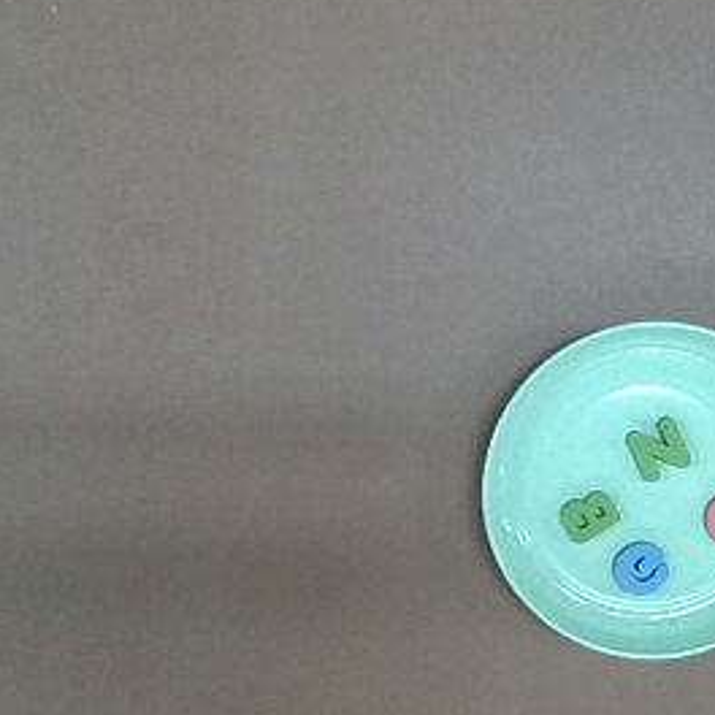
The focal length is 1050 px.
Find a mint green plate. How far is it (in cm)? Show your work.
Position in the image: (654, 475)
Edge pixels: (655, 323), (655, 656)
Size in pixels = 656 - 323 = 333 px
True size: about 19.6 cm
Distance = focal length * true size / size in pixels = 1050 * 19.6 / 333 = 61.8 cm
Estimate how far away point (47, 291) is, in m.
0.629
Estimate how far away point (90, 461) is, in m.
0.639
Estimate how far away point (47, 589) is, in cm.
64.8
